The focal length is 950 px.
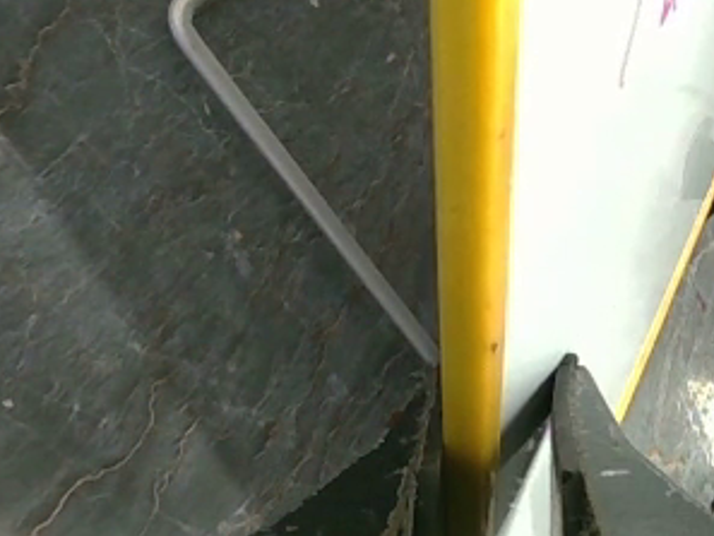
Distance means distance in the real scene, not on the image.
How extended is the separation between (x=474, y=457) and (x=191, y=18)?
0.13 meters

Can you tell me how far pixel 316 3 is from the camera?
23.3 centimetres

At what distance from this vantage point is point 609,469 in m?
0.10

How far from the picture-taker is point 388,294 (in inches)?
9.26

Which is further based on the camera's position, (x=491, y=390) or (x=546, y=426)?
(x=546, y=426)

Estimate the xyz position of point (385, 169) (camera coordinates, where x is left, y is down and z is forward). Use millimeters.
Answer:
(-8, -25, 242)

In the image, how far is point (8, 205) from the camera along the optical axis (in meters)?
0.18

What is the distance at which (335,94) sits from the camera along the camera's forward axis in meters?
0.23

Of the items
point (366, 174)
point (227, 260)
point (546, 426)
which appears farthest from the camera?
point (366, 174)

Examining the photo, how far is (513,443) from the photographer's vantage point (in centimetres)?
12.2

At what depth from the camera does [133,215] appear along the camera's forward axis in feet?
0.64

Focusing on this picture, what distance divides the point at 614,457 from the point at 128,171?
0.399 ft

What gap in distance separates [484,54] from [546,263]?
0.04 meters

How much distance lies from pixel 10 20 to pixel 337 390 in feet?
0.33

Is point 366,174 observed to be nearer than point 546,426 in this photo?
No

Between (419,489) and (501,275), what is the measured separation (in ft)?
0.08

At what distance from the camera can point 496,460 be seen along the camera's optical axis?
0.380 feet

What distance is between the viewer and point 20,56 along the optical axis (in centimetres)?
18.4

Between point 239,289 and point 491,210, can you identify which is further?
point 239,289

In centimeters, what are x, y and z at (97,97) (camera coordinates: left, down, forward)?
(4.9, -3.3, 19.3)

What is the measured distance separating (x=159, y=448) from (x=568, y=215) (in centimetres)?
11.0

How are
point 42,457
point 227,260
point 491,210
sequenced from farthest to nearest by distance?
point 227,260 → point 42,457 → point 491,210

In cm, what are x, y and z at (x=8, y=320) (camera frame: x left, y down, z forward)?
(6.0, 0.9, 17.6)
